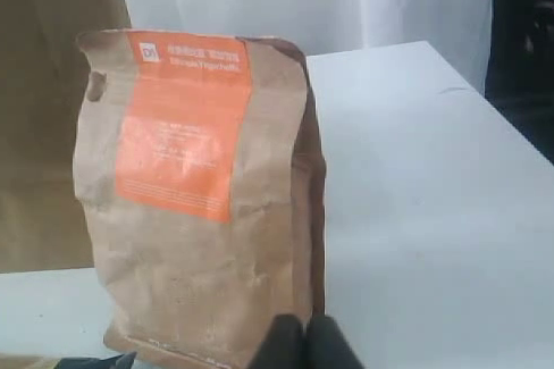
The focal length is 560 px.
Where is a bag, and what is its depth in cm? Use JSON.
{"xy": [200, 165], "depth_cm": 26.5}
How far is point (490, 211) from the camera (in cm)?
42.5
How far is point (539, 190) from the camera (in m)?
0.440
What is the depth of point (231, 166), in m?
0.257
